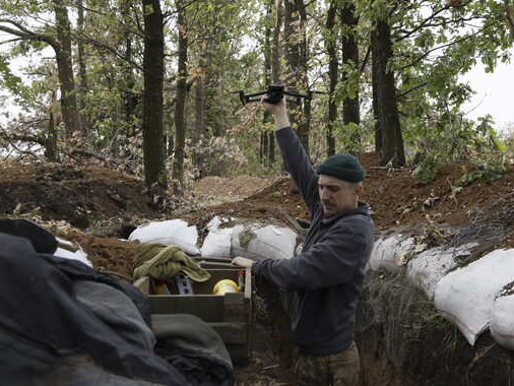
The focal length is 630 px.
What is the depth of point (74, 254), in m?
3.963
